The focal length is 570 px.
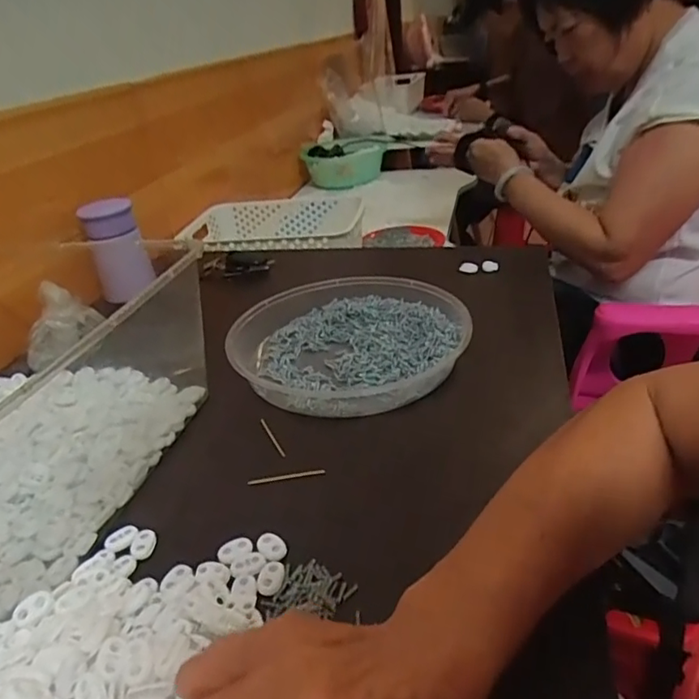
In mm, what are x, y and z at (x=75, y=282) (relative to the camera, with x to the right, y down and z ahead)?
(-368, -90, 763)

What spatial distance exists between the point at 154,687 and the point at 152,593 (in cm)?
7.2

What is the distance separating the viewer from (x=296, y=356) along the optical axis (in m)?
0.584

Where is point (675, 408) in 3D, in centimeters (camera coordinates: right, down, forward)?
(17.4, 3.1, 30.4)

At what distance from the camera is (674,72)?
0.823 metres

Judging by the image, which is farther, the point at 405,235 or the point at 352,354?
the point at 405,235

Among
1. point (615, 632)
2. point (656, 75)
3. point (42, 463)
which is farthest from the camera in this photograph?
point (656, 75)

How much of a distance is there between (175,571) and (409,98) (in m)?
2.161

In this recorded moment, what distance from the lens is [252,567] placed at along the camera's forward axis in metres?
0.357

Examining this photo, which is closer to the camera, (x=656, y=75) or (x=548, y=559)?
(x=548, y=559)

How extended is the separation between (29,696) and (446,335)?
1.388 feet

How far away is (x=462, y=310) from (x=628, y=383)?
24.7 cm

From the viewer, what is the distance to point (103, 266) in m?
0.751

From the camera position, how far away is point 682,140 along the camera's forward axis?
0.794m

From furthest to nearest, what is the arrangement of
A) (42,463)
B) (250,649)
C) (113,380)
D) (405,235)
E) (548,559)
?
(405,235)
(113,380)
(42,463)
(548,559)
(250,649)

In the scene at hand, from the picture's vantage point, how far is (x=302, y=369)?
22.04 inches

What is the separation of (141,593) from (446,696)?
0.204 metres

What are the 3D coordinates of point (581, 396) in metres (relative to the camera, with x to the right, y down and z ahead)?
(0.397, 0.081, 0.977)

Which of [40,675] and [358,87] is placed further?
[358,87]

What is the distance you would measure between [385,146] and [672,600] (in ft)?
4.534

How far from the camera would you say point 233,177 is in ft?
5.551

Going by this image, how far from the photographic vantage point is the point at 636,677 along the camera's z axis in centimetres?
61.6

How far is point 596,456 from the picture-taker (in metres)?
0.301
